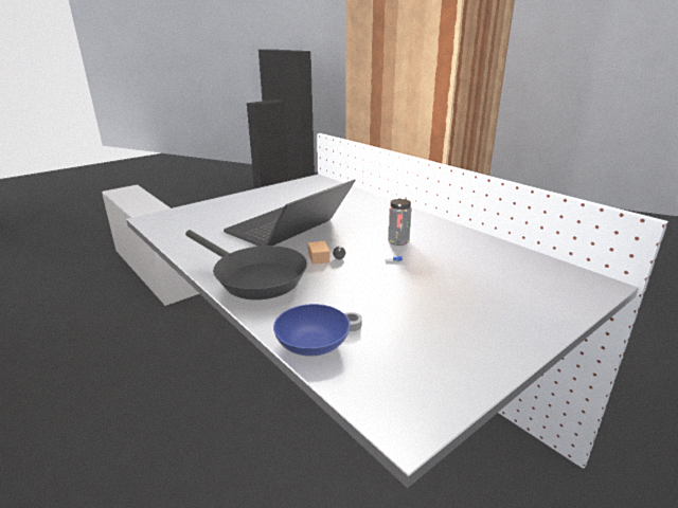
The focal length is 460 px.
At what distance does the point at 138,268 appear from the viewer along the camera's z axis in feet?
8.278

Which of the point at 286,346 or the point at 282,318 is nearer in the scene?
the point at 286,346

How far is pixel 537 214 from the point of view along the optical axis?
130.7 cm

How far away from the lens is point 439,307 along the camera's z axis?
3.524 ft

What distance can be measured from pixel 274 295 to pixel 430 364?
0.416m

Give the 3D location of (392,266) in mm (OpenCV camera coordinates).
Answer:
(148, 34, 1263)

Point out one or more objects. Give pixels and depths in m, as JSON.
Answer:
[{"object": "box", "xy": [319, 252], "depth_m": 1.263}, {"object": "laptop", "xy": [291, 217], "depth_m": 1.315}, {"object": "jar", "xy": [399, 221], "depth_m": 1.343}, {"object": "pan", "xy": [255, 269], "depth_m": 1.242}]

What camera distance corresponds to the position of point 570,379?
1.377 meters

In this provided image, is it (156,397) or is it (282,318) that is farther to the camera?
(156,397)

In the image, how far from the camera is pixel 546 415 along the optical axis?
1.484 metres

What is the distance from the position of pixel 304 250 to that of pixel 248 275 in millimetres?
213

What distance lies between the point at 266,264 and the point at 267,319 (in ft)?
0.875

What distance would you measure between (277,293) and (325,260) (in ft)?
0.722

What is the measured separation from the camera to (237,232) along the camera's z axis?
4.761 feet

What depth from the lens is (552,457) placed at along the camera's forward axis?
57.84 inches

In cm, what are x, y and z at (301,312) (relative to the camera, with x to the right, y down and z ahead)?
(-8.2, 12.9, 99.9)

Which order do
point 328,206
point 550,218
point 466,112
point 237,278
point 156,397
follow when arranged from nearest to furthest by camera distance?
point 237,278 → point 550,218 → point 328,206 → point 156,397 → point 466,112

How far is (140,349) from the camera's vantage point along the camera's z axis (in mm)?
1979
